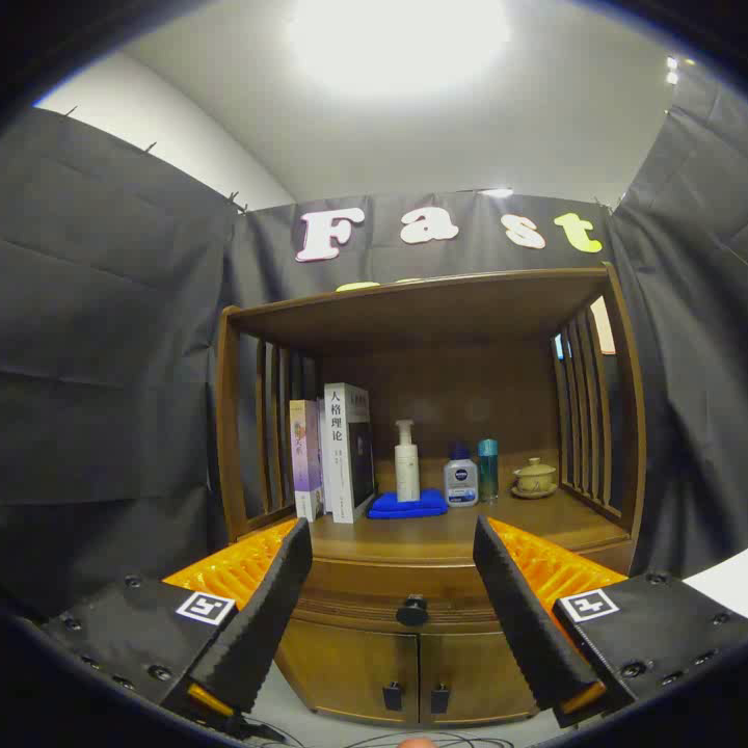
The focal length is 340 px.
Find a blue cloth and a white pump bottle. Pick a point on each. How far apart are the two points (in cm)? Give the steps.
Blue cloth: at (386, 507), depth: about 54.8 cm
White pump bottle: at (405, 450), depth: about 61.2 cm
Difference in the image plane: about 10.8 cm
Depth difference = 61.2 - 54.8 = 6.4 cm
Straight-line distance = sqrt(difference in the image plane^2 + depth difference^2) = sqrt(10.8^2 + 6.4^2) = 12.6 cm
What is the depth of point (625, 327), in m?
0.350
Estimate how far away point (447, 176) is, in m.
1.975
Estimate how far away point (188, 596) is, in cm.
6.1
